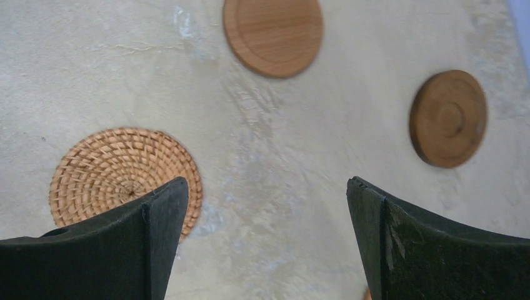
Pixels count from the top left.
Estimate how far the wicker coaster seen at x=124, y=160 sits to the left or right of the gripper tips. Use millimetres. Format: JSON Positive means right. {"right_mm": -109}
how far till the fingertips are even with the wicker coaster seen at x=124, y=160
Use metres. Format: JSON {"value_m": 0.042}
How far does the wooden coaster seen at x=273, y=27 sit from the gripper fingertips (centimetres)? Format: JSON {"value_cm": 14.6}
